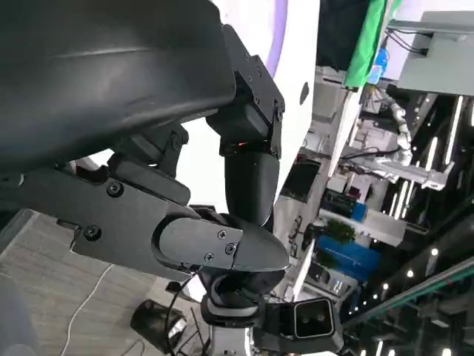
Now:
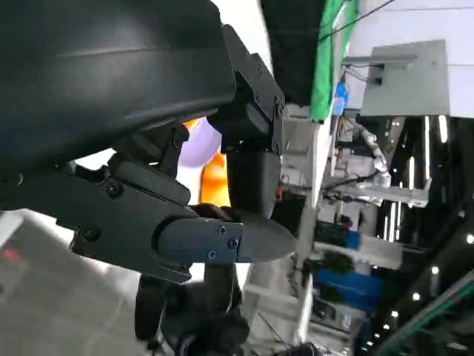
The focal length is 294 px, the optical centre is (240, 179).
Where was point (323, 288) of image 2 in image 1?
[320, 253]
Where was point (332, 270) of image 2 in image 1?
[333, 238]
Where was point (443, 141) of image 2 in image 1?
[472, 124]
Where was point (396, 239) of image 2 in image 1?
[401, 217]
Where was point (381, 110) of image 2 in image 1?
[418, 84]
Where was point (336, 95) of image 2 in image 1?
[375, 62]
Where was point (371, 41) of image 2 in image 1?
[423, 5]
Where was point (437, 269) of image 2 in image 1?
[436, 251]
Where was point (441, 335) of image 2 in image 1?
[426, 311]
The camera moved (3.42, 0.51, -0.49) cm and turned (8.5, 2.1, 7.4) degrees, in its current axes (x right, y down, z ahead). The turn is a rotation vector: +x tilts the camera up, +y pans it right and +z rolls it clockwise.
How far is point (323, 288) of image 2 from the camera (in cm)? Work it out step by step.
Match in image 1: (320, 253)
Lens distortion: small
Without the rotation = (320, 253) rotated by (-8.5, -2.1, -7.4) degrees = (324, 289)
Shift in x = 324 - 323 = 1 px, too small to triangulate
Depth by eye ~ 484.7 cm
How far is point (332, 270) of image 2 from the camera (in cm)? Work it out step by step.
Match in image 1: (333, 238)
Lens distortion: small
Without the rotation = (333, 238) rotated by (-8.5, -2.1, -7.4) degrees = (334, 272)
Shift in x = 334 - 332 = 2 px, too small to triangulate
Depth by eye ~ 487.3 cm
